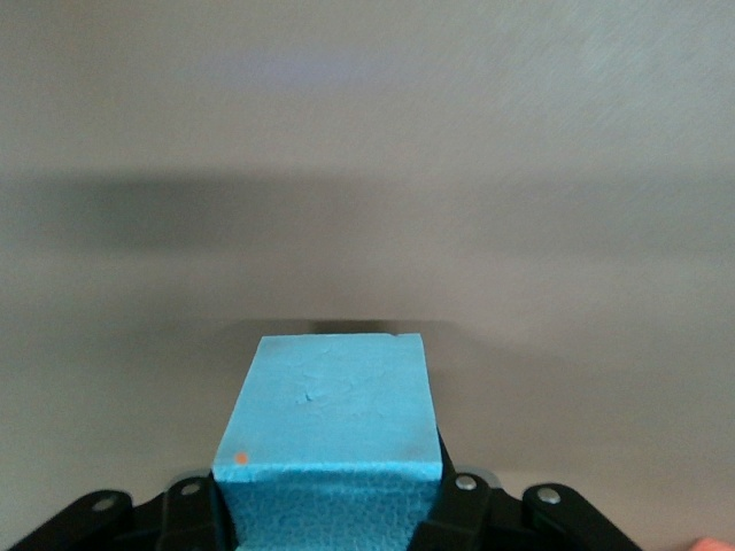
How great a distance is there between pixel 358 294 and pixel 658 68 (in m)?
0.137

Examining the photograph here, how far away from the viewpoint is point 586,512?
100mm

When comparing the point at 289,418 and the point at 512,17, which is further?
the point at 512,17

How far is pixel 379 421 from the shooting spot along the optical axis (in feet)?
0.394

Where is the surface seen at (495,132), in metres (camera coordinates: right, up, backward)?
(0.046, 0.054, -0.164)

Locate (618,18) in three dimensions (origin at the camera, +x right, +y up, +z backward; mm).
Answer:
(84, 88, -149)

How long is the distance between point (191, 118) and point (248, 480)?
13.4cm

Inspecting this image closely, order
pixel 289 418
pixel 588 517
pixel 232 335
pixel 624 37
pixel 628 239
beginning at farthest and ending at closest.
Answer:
pixel 232 335, pixel 628 239, pixel 624 37, pixel 289 418, pixel 588 517

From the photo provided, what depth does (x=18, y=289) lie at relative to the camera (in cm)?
19.7

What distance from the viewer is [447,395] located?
20.2 centimetres

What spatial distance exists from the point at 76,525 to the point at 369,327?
120 mm

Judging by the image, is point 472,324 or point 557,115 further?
point 472,324

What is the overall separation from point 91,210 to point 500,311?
17.6cm

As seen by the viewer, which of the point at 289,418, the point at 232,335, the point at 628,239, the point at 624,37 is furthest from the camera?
the point at 232,335

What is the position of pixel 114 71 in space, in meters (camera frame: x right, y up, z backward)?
(-0.097, 0.078, -0.167)

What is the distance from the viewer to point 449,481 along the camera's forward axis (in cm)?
11.3

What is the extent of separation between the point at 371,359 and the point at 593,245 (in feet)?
0.329

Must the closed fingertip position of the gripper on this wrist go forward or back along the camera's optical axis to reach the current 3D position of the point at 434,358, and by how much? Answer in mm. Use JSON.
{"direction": "forward", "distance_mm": 33}

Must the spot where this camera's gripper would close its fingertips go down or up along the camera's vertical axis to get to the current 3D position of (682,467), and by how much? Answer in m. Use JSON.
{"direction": "down", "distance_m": 0.029}

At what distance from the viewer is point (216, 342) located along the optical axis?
0.197 metres

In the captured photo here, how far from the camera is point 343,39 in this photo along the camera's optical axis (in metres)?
0.158

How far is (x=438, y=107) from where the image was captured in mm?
163

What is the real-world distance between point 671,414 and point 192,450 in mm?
224

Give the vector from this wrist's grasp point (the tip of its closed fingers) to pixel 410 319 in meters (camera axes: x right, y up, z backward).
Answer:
(0.028, 0.042, -0.027)

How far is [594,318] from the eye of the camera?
0.185 metres

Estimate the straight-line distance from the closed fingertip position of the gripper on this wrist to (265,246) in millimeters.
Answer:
82
